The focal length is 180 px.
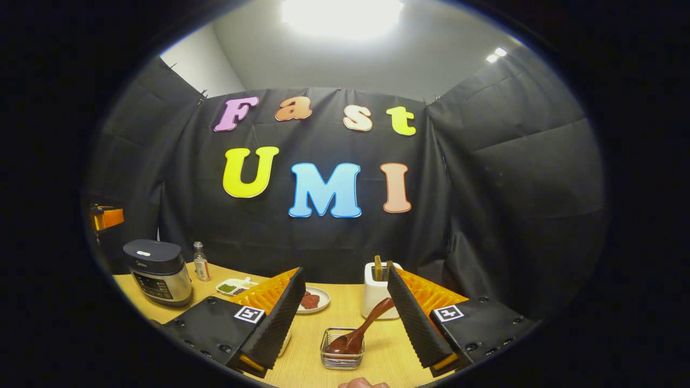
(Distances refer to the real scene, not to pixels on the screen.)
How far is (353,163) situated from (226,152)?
73.1 centimetres

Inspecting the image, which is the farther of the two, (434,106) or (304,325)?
(434,106)

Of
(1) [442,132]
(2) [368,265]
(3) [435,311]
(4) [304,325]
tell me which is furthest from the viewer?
(1) [442,132]

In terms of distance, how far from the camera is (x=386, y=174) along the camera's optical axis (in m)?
0.891

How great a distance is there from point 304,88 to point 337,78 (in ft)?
3.064

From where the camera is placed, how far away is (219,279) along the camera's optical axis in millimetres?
515

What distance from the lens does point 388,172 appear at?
895 mm

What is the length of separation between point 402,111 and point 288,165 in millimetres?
866

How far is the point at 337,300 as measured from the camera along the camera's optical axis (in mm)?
520

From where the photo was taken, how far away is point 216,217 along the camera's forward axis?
2.336 ft

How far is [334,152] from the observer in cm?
87.0

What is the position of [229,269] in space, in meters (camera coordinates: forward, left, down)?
(0.680, 0.625, 0.429)

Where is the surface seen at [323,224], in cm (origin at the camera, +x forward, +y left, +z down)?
(79.8, 11.1, 14.3)

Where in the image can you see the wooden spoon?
[359,334]

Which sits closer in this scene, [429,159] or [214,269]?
[214,269]

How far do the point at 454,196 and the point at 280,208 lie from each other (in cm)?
92.3

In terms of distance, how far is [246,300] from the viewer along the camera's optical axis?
0.074 m

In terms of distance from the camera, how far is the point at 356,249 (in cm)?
79.8

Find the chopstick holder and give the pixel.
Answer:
(342, 355)
